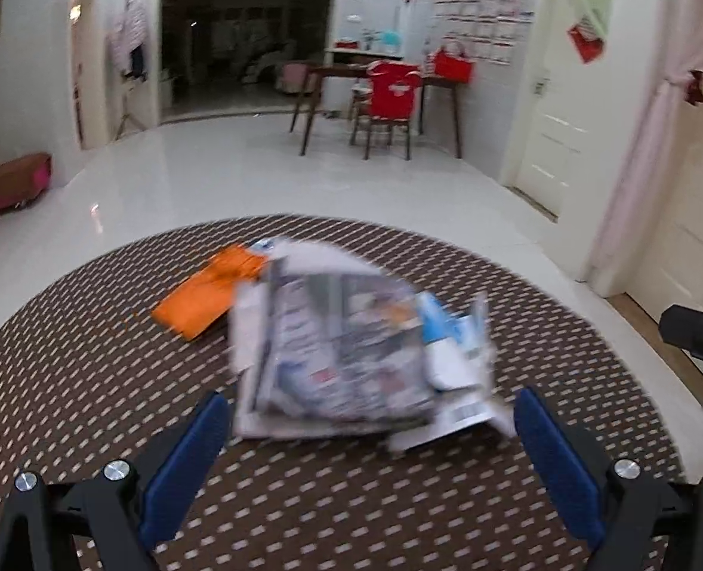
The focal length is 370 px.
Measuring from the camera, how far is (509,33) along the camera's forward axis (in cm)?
219.8

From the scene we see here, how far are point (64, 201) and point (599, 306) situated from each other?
3454 mm

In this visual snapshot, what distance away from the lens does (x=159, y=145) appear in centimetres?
306.8

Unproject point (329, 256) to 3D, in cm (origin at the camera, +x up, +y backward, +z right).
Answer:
(2.0, -25.1, -1.5)

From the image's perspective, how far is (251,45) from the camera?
435.5 cm

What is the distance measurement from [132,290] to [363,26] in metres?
4.641

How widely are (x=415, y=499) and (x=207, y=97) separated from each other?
5538 mm

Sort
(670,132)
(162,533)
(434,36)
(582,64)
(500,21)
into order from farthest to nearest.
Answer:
(434,36)
(500,21)
(582,64)
(670,132)
(162,533)

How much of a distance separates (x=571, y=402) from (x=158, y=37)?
4.755 meters

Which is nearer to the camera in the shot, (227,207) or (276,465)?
(276,465)

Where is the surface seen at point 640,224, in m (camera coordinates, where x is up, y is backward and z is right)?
(0.306, -1.353, 1.386)

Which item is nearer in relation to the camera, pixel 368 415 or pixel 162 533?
pixel 162 533

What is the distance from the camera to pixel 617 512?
5.0 cm

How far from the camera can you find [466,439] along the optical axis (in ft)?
0.625

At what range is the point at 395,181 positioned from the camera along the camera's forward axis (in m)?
2.518

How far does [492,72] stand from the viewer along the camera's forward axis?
8.258ft

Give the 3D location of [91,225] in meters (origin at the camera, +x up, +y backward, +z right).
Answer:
(0.356, -1.763, -1.545)

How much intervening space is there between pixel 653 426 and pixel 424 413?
187mm

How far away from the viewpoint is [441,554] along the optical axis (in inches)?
5.35

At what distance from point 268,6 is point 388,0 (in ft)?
5.817

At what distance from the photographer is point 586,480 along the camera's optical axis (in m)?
0.063

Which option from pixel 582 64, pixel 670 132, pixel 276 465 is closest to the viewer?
pixel 276 465
